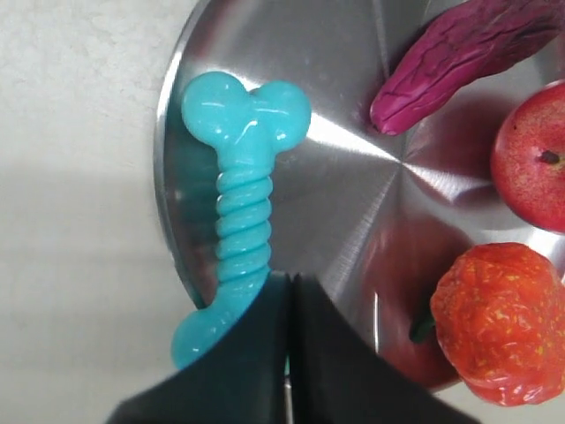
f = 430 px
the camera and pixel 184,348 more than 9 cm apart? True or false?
true

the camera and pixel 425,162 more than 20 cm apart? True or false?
true

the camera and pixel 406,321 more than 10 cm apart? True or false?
true

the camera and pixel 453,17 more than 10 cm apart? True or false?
true

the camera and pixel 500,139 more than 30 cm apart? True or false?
false

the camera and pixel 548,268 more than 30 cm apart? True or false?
false

